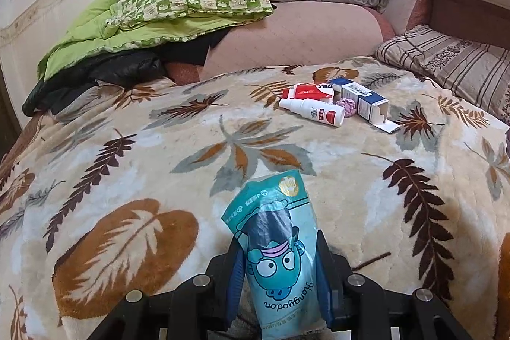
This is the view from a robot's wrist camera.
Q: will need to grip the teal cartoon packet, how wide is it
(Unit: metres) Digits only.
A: 0.033
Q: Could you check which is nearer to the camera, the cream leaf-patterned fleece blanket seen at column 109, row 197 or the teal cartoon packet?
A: teal cartoon packet
